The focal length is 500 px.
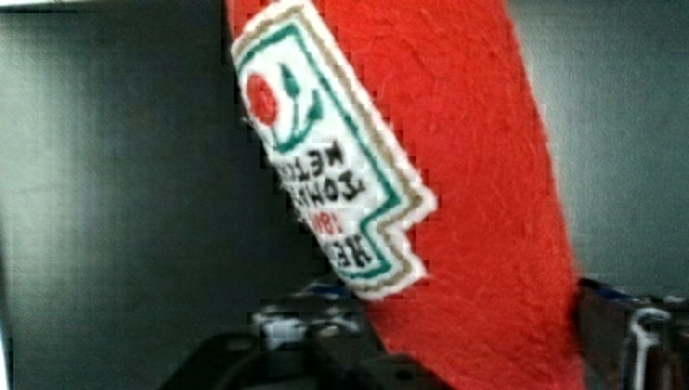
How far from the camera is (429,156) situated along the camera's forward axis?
0.385 feet

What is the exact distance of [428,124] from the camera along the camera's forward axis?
115mm

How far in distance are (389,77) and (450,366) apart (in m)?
0.079

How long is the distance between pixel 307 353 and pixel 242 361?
15mm

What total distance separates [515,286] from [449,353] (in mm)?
26

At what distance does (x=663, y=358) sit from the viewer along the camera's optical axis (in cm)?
10.5

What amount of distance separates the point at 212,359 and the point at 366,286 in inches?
1.90

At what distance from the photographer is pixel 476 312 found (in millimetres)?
131

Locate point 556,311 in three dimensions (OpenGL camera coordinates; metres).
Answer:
(0.055, -0.032, -0.134)

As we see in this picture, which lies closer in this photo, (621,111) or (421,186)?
(421,186)

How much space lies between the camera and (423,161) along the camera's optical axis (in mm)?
118

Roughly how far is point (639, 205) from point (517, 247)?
11.6 centimetres

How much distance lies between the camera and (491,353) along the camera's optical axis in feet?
0.441

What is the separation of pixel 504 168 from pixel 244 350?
0.073 meters

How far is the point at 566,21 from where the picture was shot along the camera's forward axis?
20.4 centimetres

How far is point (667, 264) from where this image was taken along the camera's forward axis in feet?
0.704

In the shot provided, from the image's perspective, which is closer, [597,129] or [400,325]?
[400,325]

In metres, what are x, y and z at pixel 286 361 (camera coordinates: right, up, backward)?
(-0.014, -0.036, -0.106)

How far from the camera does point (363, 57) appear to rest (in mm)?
111

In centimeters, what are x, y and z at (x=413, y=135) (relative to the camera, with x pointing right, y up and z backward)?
(1.4, 1.2, -11.6)
